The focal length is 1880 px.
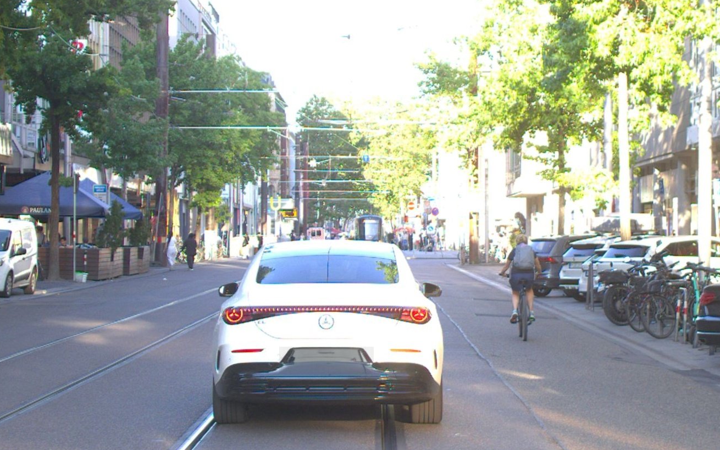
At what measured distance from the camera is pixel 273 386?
13795 millimetres

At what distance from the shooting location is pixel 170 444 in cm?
1366

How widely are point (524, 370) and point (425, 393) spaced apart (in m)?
7.93

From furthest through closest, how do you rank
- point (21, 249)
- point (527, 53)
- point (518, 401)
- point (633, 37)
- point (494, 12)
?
point (494, 12) > point (527, 53) > point (21, 249) > point (633, 37) > point (518, 401)

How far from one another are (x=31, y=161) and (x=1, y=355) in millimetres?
39713

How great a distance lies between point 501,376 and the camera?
810 inches

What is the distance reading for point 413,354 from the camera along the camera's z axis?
1384cm

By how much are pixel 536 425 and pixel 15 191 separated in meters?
45.4

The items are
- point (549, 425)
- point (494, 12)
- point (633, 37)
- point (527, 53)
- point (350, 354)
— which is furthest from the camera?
point (494, 12)

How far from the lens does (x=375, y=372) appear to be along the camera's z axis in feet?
44.8

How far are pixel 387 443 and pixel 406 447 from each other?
0.81 ft

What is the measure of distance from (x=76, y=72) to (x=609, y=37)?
20796 millimetres

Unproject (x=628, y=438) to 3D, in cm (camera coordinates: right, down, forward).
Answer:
(209, 166, 1464)

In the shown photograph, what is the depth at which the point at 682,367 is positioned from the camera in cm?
2415

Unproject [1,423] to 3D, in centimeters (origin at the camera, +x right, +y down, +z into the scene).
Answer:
(-291, 160, 1526)

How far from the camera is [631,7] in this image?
41.0m

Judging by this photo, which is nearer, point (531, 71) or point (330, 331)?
point (330, 331)

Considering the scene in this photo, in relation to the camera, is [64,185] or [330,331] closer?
[330,331]

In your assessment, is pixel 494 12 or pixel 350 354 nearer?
pixel 350 354

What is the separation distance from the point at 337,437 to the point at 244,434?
847mm

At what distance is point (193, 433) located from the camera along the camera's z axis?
14.5m

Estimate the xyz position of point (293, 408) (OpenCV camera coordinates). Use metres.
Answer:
(-0.50, 1.36, 14.08)

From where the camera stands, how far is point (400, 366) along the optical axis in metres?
13.8
